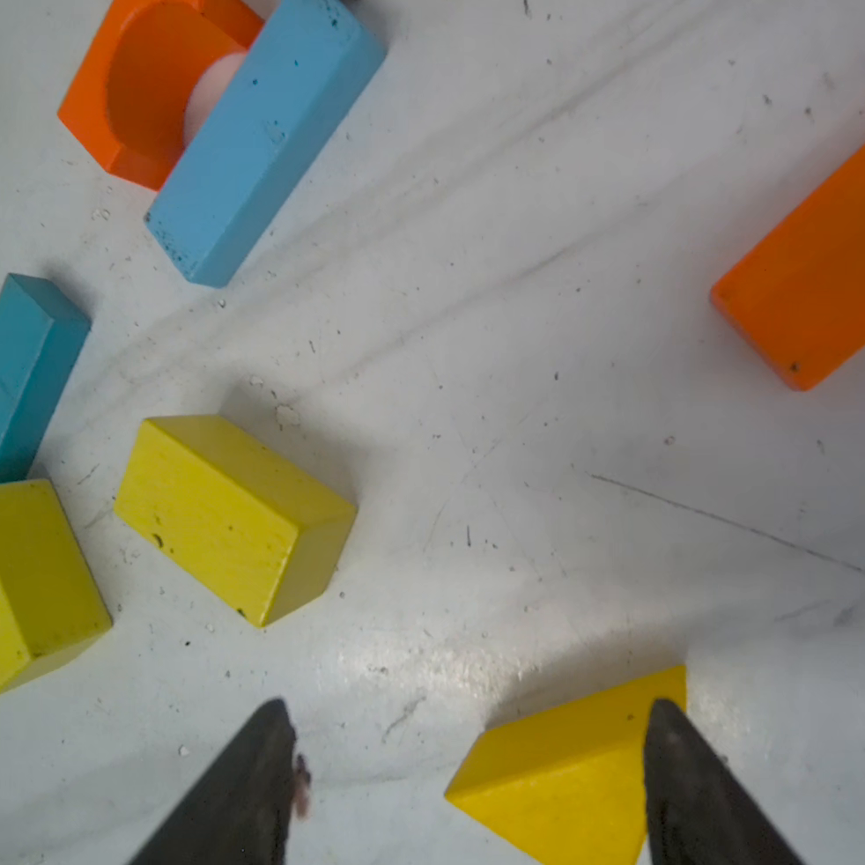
Question: A gripper heading camera-right to come level with the short yellow rectangular block seen at (x=13, y=576) halts here. Which error is this, overshot or stopped short?
Answer: overshot

Question: If a flashlight at the orange arch block seen at (x=178, y=22) were aimed straight at the short yellow rectangular block seen at (x=13, y=576), which way across the photo would its beam point, right or left?
Answer: left

Question: Swiping the orange arch block seen at (x=178, y=22) toward the gripper: right or left, from the camera's view?
Answer: right

